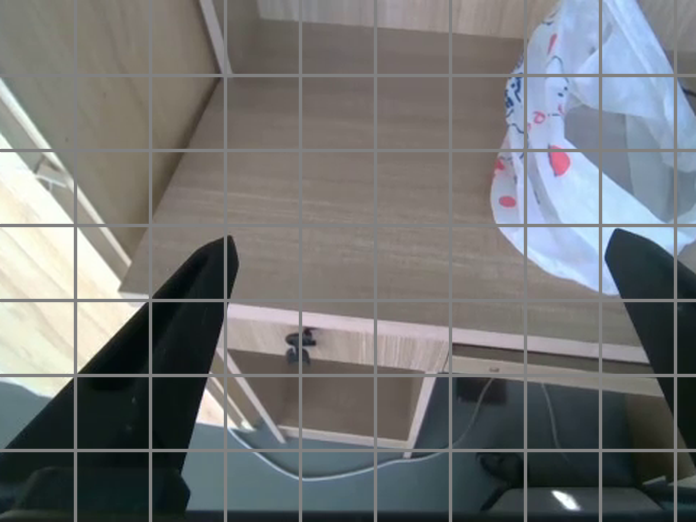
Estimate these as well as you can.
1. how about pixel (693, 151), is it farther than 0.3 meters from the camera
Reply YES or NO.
YES
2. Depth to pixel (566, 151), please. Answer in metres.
Approx. 0.395 meters
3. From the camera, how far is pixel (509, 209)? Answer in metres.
Approx. 0.448 meters
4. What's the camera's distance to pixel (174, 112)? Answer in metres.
Approx. 0.549 meters
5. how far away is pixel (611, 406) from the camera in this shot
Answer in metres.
Approx. 1.052 meters
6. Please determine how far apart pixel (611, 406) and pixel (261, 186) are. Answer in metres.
Approx. 0.962 meters
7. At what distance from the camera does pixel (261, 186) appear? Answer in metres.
Approx. 0.519 meters
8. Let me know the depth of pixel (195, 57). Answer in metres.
Approx. 0.568 meters
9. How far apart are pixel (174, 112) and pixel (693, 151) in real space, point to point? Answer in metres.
Approx. 0.554 meters
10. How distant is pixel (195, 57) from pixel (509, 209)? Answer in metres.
Approx. 0.396 meters
